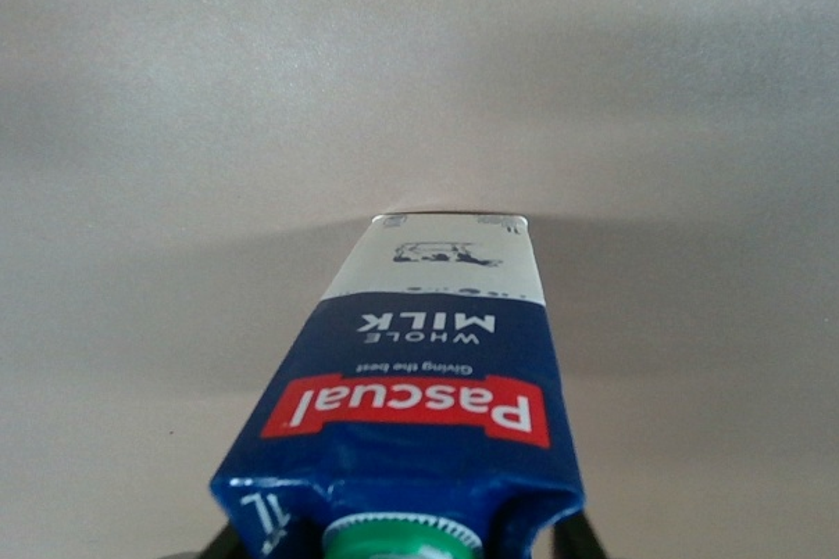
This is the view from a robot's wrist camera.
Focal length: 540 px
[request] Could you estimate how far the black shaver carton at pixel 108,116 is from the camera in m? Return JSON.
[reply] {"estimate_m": null}
